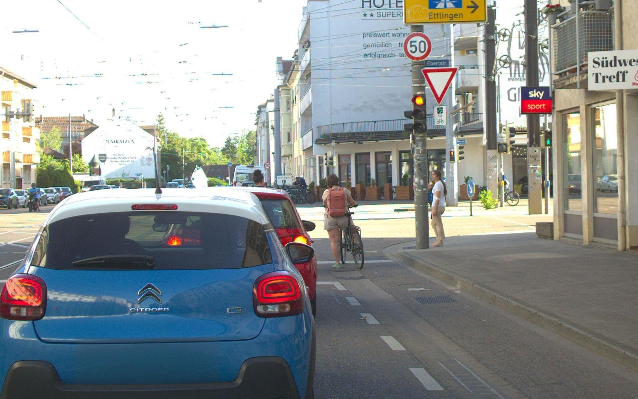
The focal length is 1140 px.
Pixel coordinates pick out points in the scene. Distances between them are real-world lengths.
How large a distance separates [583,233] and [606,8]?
5.19 m

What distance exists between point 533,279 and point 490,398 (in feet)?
24.6

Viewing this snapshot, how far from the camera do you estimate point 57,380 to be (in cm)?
556

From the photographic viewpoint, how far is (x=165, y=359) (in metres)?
5.57

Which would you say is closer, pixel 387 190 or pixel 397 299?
pixel 397 299

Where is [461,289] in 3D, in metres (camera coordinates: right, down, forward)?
(2.01, 1.31, 15.89)

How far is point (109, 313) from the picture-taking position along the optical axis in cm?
560

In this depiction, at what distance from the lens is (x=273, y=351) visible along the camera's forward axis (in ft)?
18.4

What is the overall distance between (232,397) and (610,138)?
54.5 ft

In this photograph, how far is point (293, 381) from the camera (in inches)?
223

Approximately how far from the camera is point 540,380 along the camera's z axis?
8.71 meters

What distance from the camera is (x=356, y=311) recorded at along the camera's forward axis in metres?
13.7

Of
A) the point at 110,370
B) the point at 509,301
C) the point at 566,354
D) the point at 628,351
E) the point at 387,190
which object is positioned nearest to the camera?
the point at 110,370

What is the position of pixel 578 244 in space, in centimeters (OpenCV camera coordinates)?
(500, 92, 2176)

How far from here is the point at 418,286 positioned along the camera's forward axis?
16.8 meters

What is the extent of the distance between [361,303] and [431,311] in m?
1.40

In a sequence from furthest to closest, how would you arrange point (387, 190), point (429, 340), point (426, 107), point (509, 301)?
point (426, 107), point (387, 190), point (509, 301), point (429, 340)

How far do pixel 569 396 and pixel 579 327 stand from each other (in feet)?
9.19

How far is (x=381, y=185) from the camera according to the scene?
67.9 m

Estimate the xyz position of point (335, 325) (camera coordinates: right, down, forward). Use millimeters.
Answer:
(203, 1395, 12347)

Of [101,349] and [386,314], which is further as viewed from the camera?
[386,314]

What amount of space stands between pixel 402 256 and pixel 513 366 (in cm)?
1334

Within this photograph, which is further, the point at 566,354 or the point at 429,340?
the point at 429,340
